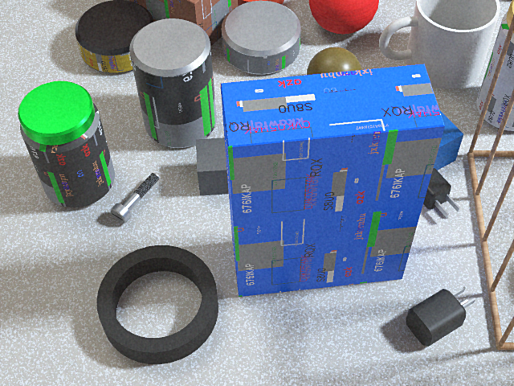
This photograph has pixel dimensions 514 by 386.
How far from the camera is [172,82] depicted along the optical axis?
702 mm

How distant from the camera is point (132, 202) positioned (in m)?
0.731

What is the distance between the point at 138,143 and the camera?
2.585 ft

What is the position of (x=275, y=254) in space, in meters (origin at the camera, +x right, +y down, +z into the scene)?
(0.015, 0.050, 0.634)

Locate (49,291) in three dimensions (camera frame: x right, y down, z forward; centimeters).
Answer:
(-18.4, 8.7, 69.2)

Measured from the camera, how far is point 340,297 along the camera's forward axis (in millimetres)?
685

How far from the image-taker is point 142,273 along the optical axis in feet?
2.284

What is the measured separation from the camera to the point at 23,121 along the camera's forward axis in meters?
0.663

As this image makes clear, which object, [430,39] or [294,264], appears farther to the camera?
[430,39]

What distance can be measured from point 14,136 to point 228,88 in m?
0.338

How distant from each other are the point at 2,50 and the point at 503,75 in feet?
1.746

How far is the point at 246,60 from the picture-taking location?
0.822 meters

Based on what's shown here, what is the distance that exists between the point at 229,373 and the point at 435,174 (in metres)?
0.265

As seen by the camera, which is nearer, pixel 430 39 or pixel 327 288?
pixel 327 288

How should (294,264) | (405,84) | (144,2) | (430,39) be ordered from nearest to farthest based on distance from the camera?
(405,84) < (294,264) < (430,39) < (144,2)

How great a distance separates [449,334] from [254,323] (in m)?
0.165

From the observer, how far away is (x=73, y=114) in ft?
2.188
